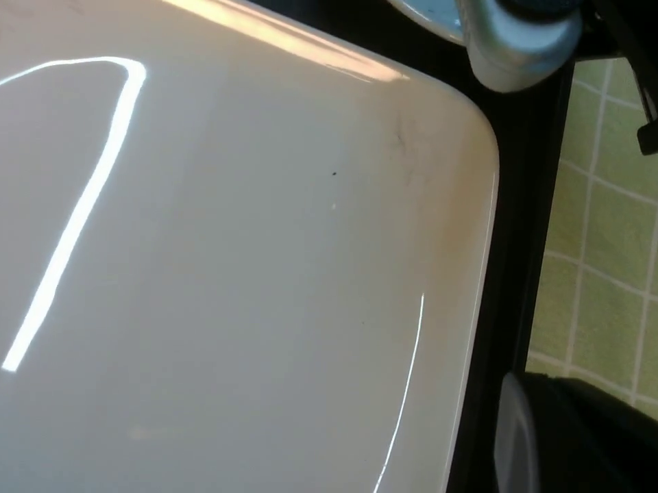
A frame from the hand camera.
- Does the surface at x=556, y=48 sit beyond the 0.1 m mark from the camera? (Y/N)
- Y
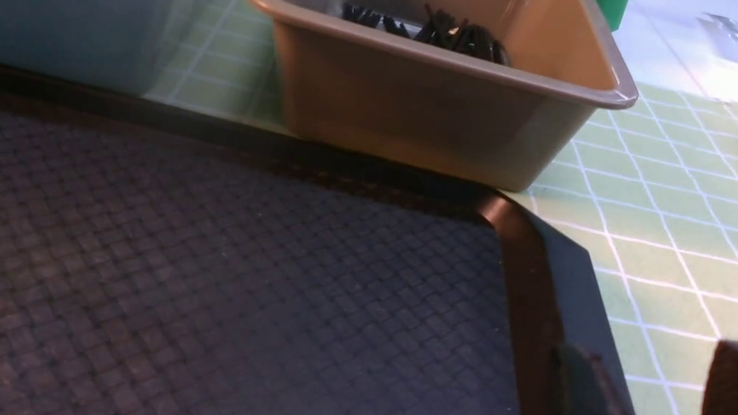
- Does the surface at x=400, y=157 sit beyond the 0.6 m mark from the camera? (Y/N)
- N
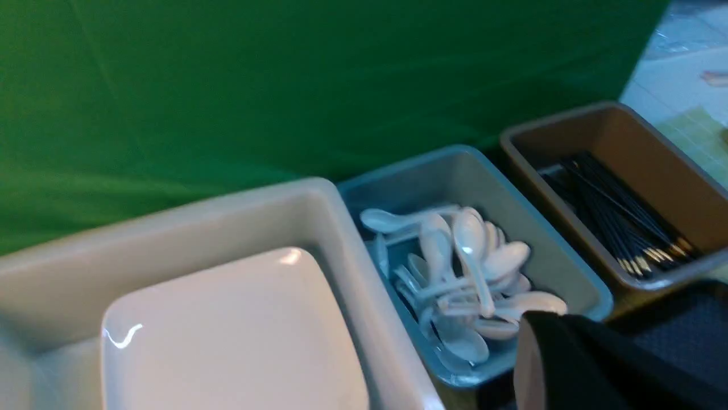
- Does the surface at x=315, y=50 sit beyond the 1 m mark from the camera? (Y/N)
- N
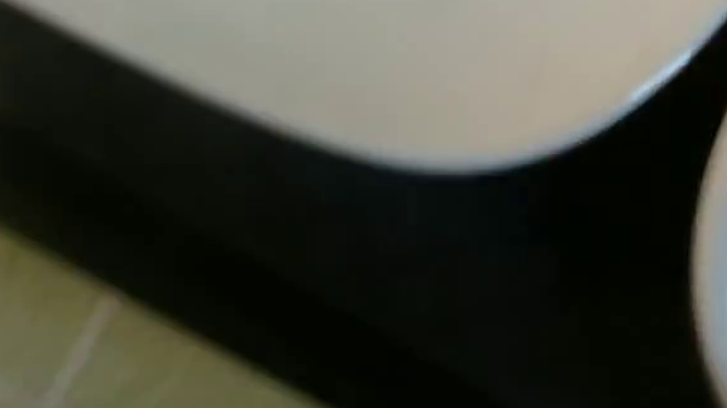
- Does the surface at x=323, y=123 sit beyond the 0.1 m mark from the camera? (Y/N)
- Y
